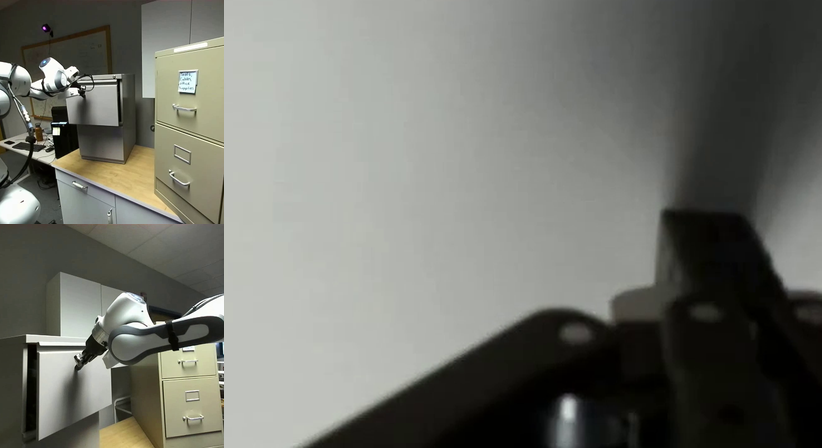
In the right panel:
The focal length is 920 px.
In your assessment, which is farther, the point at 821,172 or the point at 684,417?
the point at 821,172

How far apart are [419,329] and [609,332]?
0.084 meters

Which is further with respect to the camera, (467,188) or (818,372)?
(467,188)

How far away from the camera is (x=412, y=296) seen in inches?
7.89

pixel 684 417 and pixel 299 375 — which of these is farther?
pixel 299 375

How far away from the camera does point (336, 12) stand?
7.16 inches

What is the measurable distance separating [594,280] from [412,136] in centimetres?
4.9

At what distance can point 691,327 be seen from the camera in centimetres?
12.3

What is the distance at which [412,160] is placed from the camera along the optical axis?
191mm

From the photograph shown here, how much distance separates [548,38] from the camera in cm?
18.2

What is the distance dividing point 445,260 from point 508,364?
84 mm

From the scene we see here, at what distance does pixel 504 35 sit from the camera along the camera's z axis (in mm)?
182

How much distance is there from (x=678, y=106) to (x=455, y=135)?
0.046 meters

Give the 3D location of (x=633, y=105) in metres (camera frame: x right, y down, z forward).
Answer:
(0.022, -0.024, 0.186)

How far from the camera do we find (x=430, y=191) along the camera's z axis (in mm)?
193

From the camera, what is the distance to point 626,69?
0.184 metres

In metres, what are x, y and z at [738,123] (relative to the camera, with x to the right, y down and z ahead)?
(0.044, -0.020, 0.187)

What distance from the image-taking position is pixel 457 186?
19.2 centimetres

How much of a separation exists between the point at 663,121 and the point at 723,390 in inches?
3.65

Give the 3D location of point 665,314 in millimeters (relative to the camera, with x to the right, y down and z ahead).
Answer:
(20, 12, 127)
